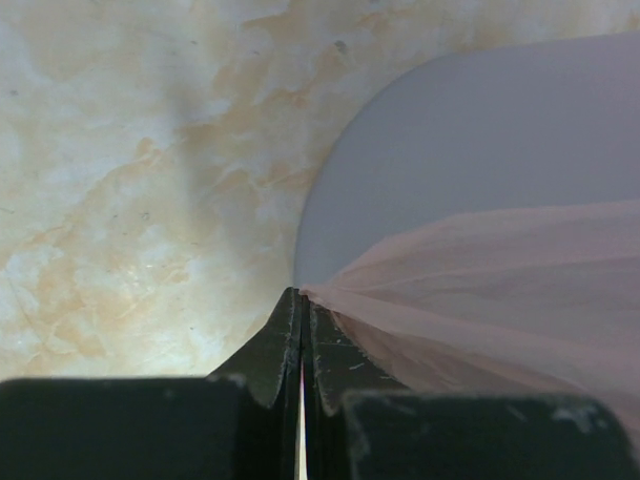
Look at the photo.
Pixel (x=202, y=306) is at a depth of 193 millimeters.
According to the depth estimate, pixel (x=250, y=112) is 175 millimeters from the camera.
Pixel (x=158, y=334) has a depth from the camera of 188 millimeters.
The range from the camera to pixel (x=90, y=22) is 140 millimeters.
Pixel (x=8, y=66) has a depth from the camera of 134 millimeters.
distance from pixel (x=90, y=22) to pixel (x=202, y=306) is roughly 113 millimeters
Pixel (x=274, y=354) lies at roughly 94 millimeters from the camera.
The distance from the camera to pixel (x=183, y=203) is 174 millimeters.
